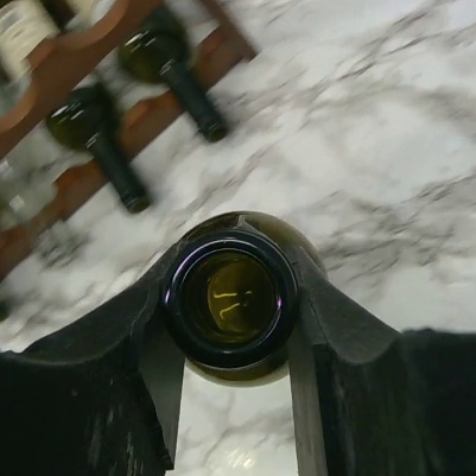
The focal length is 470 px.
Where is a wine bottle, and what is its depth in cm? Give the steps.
Pixel: (230, 292)
Opposite edges: (172, 271), (296, 317)
Apparent size = √((296 − 172)² + (317 − 271)²) = 132 px
Actual size ≈ 3.3 cm
Distance = focal length × actual size ÷ apparent size = 470 × 3.3 ÷ 132 = 11.8 cm
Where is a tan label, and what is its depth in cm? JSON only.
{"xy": [23, 24], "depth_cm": 44.0}
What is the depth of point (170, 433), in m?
0.11
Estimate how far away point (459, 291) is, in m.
0.33
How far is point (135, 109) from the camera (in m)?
0.42
